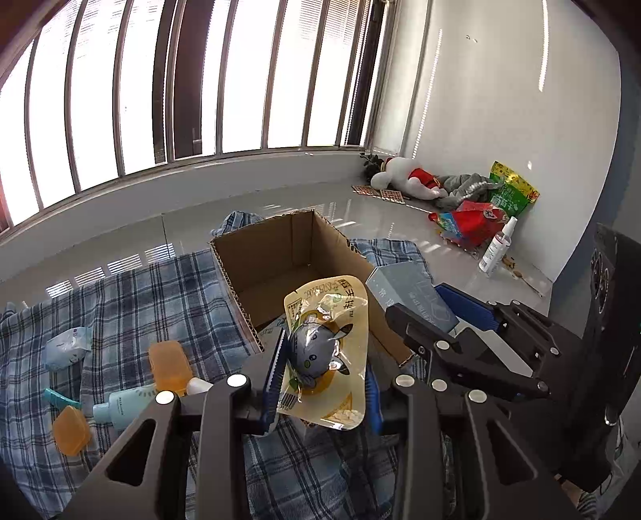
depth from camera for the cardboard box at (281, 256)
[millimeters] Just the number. 316
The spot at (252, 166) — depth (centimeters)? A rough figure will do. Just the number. 52
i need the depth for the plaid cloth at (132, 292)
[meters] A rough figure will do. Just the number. 0.27
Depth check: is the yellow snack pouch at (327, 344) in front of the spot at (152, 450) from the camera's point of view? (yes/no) No.
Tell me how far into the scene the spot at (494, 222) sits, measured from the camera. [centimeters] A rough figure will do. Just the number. 41
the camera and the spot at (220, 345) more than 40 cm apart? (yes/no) No.
